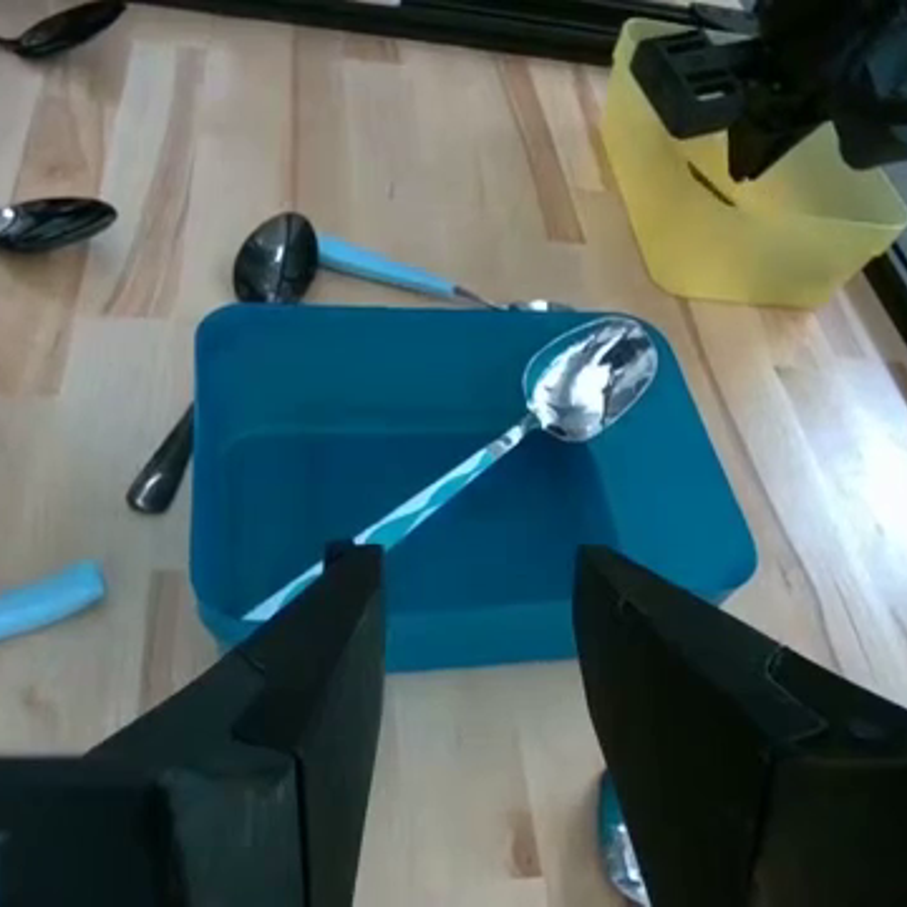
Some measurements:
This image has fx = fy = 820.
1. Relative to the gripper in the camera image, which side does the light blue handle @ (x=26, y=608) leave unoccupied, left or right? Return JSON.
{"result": "right"}
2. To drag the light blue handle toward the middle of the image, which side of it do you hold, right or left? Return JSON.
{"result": "right"}
